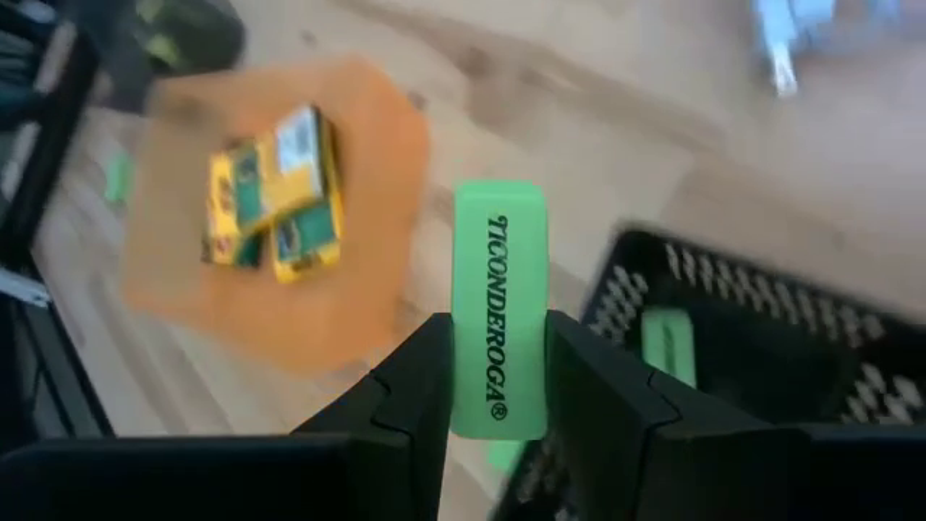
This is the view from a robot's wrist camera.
Side of the black basket at pixel (x=753, y=333) the gripper is on (as seen in the image): left
Moving the black basket at pixel (x=753, y=333) over to the green eraser requires a horizontal shift in the frame to the left.
Pushing the green eraser to the black basket at pixel (x=753, y=333) moves it, in depth from the camera, farther
Gripper direction (vertical, image) to get away from the green eraser: down.
